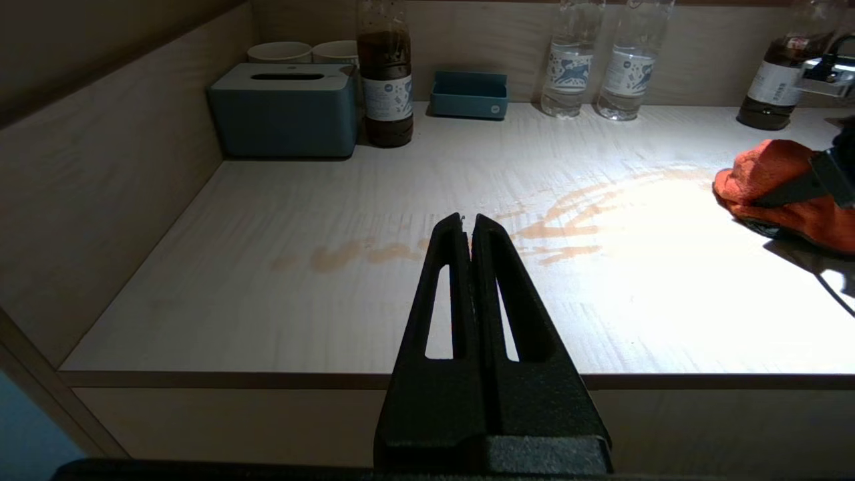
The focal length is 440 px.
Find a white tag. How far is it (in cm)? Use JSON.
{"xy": [630, 67], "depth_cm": 58.7}
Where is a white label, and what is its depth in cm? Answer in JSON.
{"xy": [387, 92], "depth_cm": 49.8}
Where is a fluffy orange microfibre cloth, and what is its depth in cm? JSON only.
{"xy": [767, 166], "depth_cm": 40.6}
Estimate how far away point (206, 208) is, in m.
0.438
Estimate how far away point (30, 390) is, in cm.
28.0
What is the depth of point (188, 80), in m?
0.430
